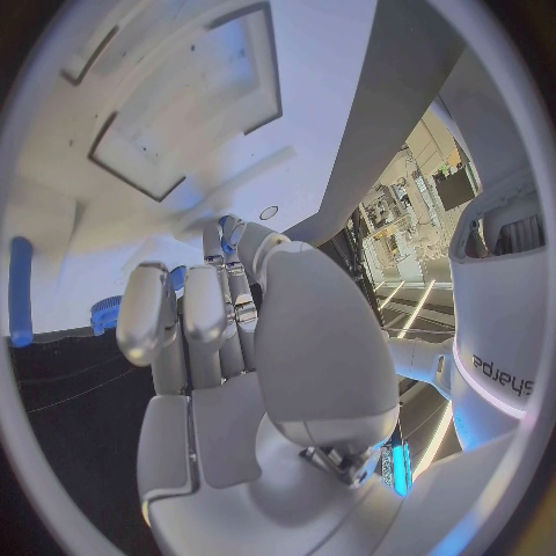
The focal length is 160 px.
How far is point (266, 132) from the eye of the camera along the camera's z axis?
3.04 inches

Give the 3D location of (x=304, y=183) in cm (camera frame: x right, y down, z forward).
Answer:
(3.4, -7.9, 15.1)

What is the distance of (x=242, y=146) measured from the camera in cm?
7.7

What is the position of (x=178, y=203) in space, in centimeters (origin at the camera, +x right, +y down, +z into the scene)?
(-6.3, -4.0, 9.0)

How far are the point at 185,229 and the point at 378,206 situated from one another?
11.669 ft

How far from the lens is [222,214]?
0.13m

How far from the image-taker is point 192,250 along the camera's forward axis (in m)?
0.15

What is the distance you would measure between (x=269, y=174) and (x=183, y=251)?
104 mm

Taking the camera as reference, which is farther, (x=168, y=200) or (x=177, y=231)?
(x=177, y=231)

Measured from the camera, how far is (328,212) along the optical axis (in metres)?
0.30

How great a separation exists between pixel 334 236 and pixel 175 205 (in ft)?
2.40

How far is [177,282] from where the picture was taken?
0.519 ft

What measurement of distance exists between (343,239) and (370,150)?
0.65 meters

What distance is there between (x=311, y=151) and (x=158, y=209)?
120 millimetres

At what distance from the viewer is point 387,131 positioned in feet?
0.39

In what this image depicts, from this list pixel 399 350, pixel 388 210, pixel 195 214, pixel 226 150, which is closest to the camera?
pixel 226 150

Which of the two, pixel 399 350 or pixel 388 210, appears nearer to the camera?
pixel 399 350

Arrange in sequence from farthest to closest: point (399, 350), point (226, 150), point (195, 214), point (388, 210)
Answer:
point (388, 210), point (399, 350), point (195, 214), point (226, 150)

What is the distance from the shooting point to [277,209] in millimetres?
168

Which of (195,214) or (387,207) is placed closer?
(195,214)

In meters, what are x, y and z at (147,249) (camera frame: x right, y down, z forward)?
(-0.108, -0.019, 0.109)

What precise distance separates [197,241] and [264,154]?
0.09 m

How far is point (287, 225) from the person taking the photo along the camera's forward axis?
0.790 feet
